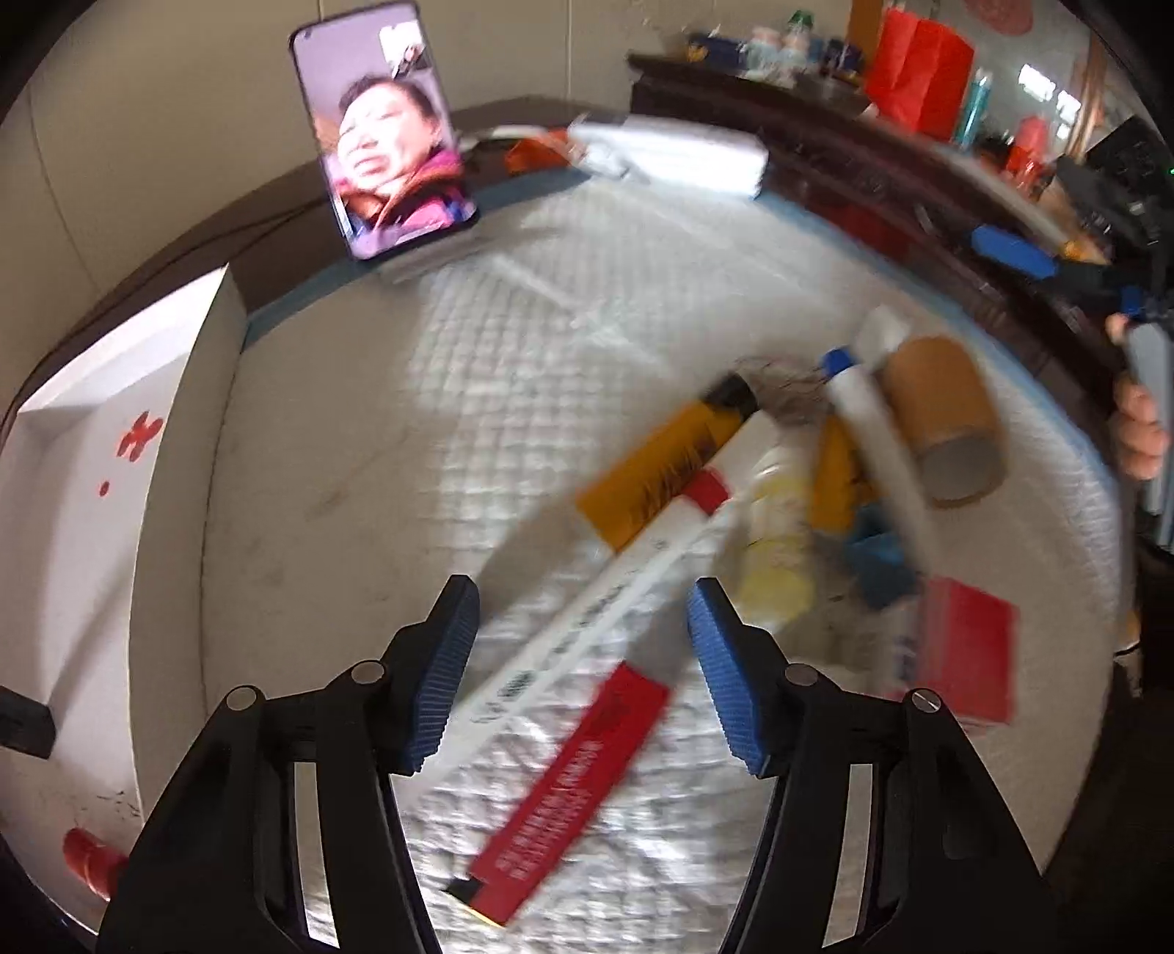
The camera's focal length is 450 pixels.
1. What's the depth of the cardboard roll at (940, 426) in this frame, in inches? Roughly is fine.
4
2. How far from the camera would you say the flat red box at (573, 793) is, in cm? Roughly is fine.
10
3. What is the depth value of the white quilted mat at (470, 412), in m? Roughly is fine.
0.16
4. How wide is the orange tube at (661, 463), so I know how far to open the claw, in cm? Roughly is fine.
2
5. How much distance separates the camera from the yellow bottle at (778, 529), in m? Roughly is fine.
0.12
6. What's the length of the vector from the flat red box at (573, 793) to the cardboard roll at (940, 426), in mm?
156
